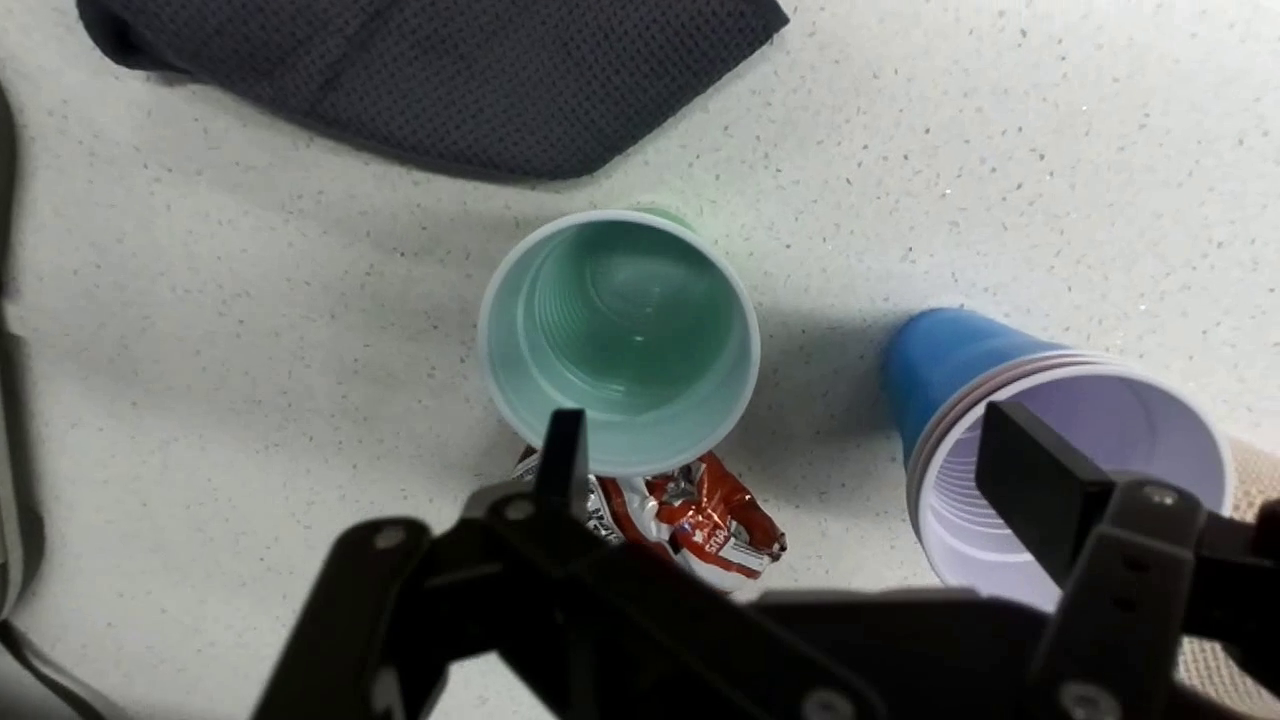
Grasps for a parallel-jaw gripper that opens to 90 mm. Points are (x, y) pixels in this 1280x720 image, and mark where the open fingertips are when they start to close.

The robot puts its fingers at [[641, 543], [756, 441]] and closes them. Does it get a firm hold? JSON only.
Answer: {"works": false, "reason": "misses"}

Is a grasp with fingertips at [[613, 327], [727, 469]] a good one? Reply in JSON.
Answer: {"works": true}

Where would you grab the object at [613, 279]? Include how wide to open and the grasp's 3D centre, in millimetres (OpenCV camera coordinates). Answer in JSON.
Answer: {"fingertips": [[590, 449], [786, 317]], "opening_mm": 90, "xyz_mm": [14, 10, 270]}

